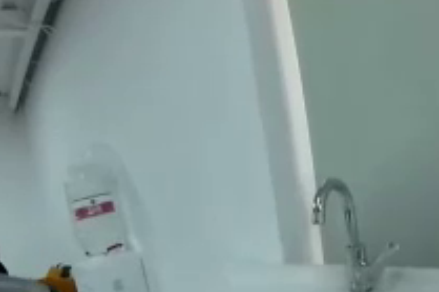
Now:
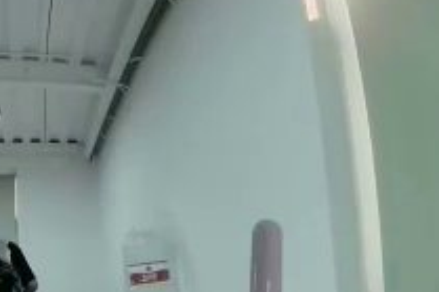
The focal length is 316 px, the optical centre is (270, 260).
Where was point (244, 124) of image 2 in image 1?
[176, 47]
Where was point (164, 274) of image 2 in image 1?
[109, 205]
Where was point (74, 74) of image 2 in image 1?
out of view
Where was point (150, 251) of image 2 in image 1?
[91, 185]
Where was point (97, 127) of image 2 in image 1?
[21, 73]
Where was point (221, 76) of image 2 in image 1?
[151, 3]
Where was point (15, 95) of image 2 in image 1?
out of view
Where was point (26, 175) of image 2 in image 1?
out of view
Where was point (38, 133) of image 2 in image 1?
out of view
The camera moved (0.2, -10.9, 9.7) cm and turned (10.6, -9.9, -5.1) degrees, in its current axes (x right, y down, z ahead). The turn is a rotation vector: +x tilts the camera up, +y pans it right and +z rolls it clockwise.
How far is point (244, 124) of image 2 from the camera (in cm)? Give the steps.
Same point in image 1: (176, 47)
Lens distortion: too large to triangulate
Depth: about 102.1 cm
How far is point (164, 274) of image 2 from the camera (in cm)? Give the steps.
Same point in image 1: (109, 205)
Lens distortion: too large to triangulate
Depth: about 152.5 cm
